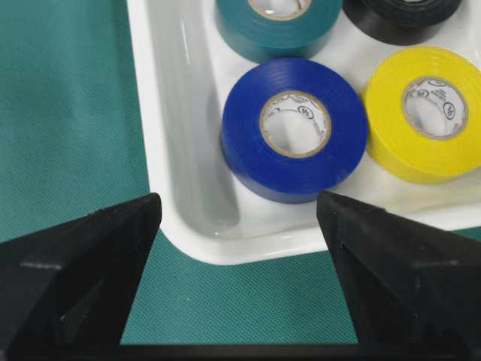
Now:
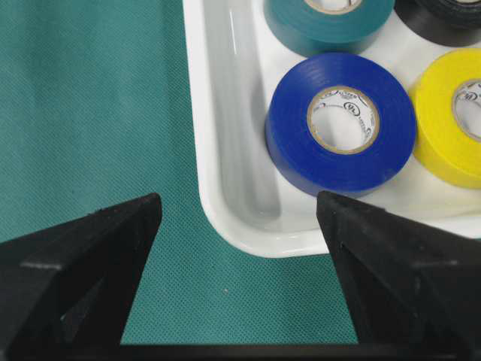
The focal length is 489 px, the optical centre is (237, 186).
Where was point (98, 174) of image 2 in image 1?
[55, 191]
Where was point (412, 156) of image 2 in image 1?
[367, 156]
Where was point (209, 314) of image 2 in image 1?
[172, 324]
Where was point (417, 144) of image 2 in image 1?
[370, 144]
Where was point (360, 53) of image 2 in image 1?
[311, 57]
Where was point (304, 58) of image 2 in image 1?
[256, 64]
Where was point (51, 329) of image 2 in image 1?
on the gripper
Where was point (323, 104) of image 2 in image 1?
[277, 109]
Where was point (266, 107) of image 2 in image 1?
[220, 115]
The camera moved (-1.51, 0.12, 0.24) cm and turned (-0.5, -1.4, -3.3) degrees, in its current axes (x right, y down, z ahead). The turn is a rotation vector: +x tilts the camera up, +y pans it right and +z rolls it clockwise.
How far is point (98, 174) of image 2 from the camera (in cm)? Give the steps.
In image 1: (55, 191)
Lens distortion: small
Without the rotation = (55, 191) rotated by (0.5, 1.4, 3.3) degrees = (69, 177)
Disparity in x = 69 - 98 = -29 px
Pixels from centre = 69 - 237 = -168 px
Depth = (focal length × move right - pixels from centre × move ahead) / disparity = (489 × (-1.51) - (-168) × 0.24) / (-29) = (-738.39 - (-40.32)) / (-29) = -698.07 / (-29) = 24.1 cm
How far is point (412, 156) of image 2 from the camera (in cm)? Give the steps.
In image 1: (367, 156)
Lens distortion: small
Without the rotation = (367, 156) rotated by (0.5, 1.4, 3.3) degrees = (382, 159)
Disparity in x = 382 - 412 = -30 px
Pixels from centre = 382 - 237 = 145 px
Depth = (focal length × move right - pixels from centre × move ahead) / disparity = (489 × (-1.51) - 145 × 0.24) / (-30) = (-738.39 - 34.8) / (-30) = -773.19 / (-30) = 25.8 cm
